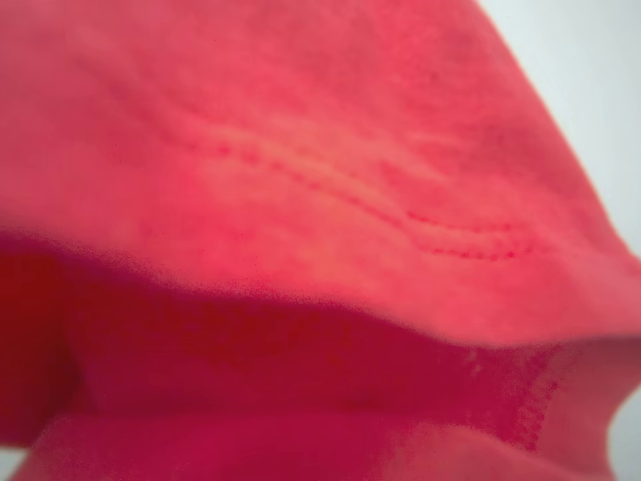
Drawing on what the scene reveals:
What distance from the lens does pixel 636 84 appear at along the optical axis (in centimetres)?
39.6

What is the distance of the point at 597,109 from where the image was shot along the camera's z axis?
43.0cm

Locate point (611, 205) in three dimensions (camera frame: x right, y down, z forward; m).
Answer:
(0.394, -0.048, 0.431)

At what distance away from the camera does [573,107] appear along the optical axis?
0.45m

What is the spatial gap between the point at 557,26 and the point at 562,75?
6.5 cm

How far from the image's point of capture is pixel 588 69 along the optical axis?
0.43 metres

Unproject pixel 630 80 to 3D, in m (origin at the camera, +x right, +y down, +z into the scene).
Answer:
(0.386, -0.200, 0.399)

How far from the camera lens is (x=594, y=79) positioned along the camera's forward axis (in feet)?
1.40

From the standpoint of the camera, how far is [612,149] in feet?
1.40

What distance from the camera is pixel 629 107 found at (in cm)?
40.5

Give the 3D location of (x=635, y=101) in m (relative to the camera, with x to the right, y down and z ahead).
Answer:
(0.393, -0.174, 0.400)

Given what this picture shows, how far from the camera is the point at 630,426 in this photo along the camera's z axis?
444 millimetres

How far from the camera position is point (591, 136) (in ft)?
1.45
